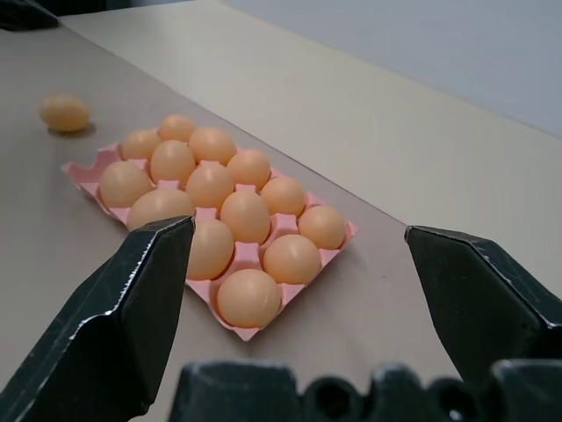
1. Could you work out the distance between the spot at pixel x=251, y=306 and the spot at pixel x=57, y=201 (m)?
roughly 0.207 meters
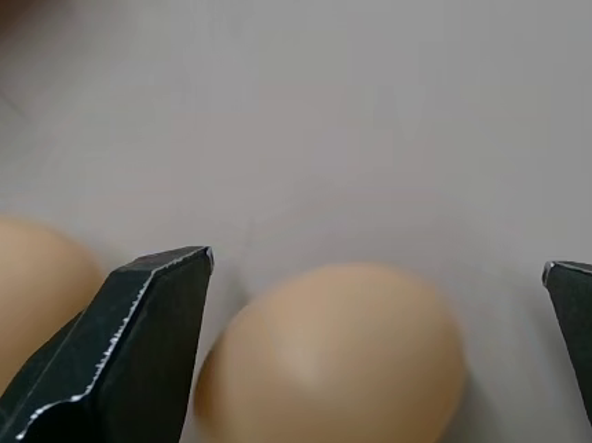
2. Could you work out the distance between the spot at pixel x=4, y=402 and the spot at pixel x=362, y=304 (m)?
roughly 0.050 meters
